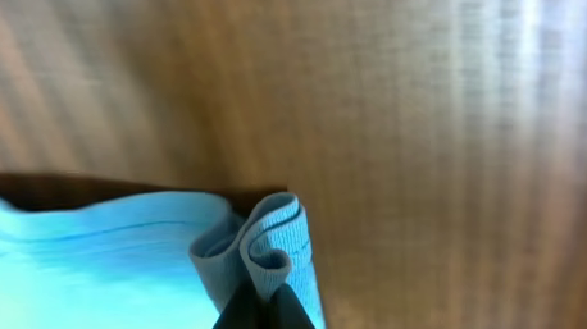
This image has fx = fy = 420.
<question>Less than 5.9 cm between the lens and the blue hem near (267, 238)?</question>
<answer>no</answer>
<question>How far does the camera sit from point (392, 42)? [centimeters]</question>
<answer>9.0</answer>
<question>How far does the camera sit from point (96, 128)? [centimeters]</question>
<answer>9.5</answer>
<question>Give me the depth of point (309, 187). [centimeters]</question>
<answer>10.7</answer>
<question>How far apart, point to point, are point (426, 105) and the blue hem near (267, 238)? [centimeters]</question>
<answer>4.9</answer>
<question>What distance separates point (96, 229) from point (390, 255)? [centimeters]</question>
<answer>8.0</answer>
